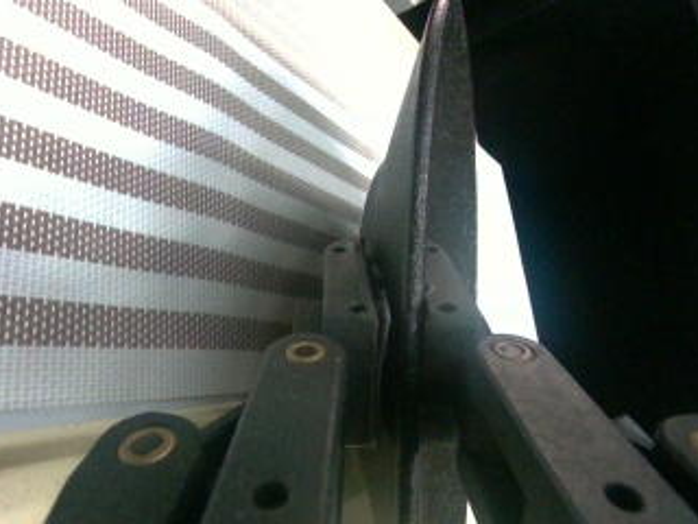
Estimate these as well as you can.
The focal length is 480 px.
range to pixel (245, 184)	7.2in
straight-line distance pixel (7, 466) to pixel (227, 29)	6.9in
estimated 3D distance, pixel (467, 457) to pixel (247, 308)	4.3in
